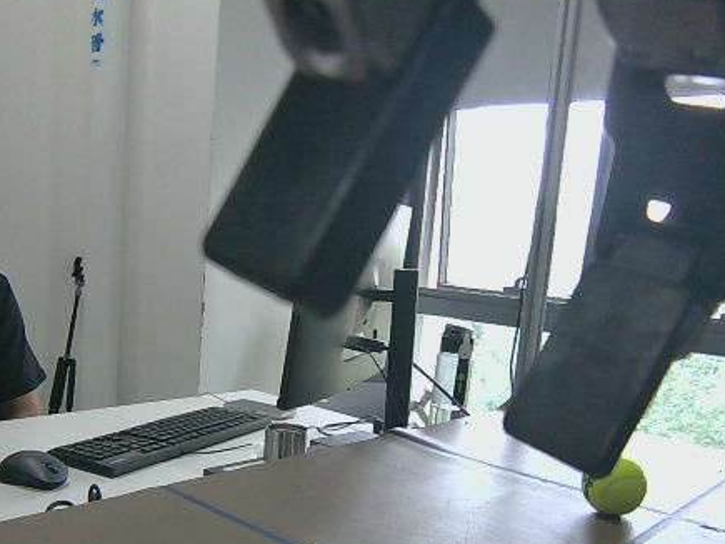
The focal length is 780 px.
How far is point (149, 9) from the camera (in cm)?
251.7
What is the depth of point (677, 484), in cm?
98.7
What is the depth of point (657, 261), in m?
0.195
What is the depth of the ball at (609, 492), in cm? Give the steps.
Physical span ≈ 6.2 cm
Endpoints: (589, 502), (643, 476)
Span in the image = √((643 - 589)² + (502 - 476)²) = 60 px
Depth = focal length · physical span / span in the image = 780 · 6.2 / 60 = 80.6 cm
